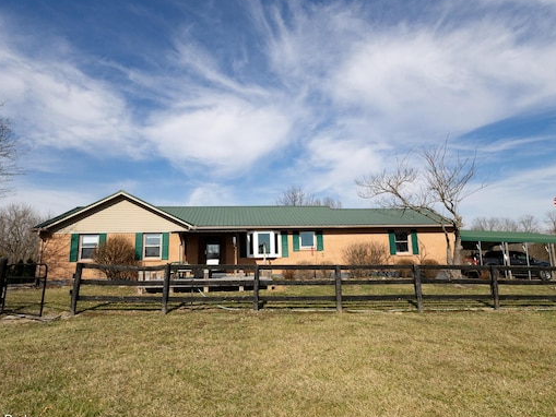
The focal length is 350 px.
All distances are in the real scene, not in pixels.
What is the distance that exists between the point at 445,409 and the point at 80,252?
2061 centimetres

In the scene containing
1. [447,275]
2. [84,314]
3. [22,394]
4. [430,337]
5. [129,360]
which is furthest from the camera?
[447,275]

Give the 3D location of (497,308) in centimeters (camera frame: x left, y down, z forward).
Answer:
(-622, 285, 1008)

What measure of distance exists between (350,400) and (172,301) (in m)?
6.82

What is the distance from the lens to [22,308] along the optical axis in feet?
33.2

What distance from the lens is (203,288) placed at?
50.8ft

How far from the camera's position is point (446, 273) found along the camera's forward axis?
19737 millimetres

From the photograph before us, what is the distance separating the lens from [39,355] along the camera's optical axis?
5.59 metres

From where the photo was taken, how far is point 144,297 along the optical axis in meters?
9.52

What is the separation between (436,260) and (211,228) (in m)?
14.5

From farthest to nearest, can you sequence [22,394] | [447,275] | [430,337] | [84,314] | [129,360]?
[447,275] → [84,314] → [430,337] → [129,360] → [22,394]

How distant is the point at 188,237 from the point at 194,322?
45.8ft

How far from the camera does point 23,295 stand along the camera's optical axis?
1374 centimetres

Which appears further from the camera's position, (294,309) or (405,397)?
(294,309)

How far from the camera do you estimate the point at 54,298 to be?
1267cm

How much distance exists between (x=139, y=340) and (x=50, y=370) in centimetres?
187

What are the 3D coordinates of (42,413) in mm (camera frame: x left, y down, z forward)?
(2547, 2213, 3693)

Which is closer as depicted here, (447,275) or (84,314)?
(84,314)

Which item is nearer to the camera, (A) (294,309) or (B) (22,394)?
(B) (22,394)

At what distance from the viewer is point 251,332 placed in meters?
7.34

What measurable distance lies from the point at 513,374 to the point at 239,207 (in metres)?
22.3

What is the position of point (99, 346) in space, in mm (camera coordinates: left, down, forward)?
(3200, 2487, 6172)

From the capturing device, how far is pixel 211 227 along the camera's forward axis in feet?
67.5
